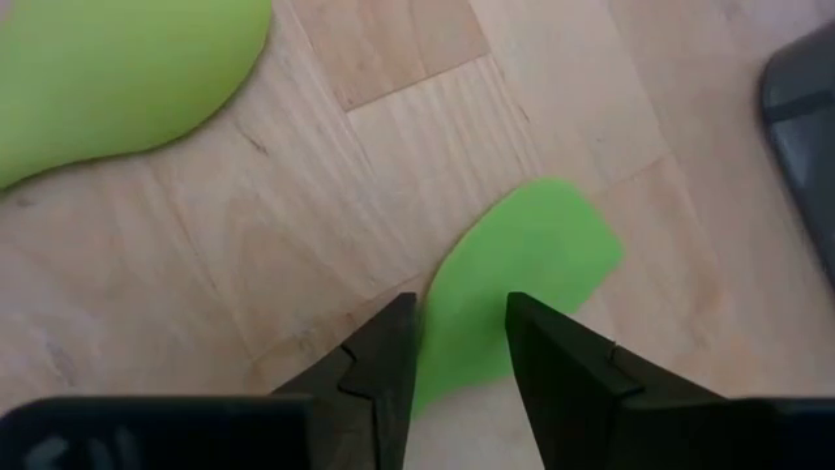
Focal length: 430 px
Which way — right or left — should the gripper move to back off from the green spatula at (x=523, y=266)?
left

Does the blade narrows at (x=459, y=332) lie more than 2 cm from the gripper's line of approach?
no

